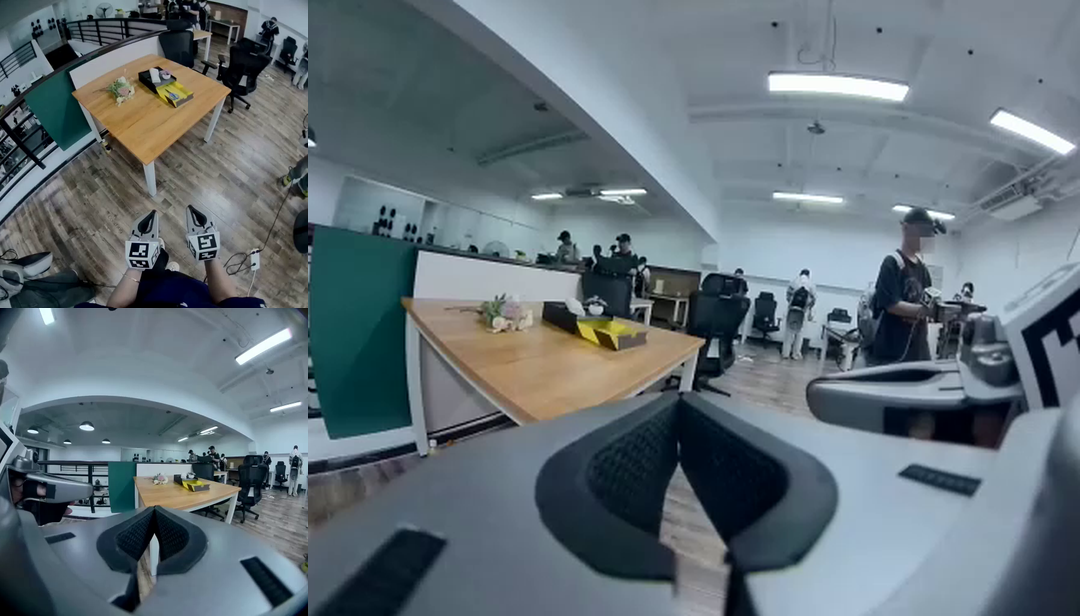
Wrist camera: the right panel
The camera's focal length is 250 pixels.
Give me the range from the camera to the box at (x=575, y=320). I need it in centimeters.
Approx. 88.4 cm
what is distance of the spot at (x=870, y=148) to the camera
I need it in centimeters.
Approx. 291.8 cm
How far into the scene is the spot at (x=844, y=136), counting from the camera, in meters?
Approx. 2.786 m
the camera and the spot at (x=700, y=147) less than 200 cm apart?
No
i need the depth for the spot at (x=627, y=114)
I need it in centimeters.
Approx. 177.1 cm
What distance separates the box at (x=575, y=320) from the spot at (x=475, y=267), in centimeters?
Approx. 63.7 cm
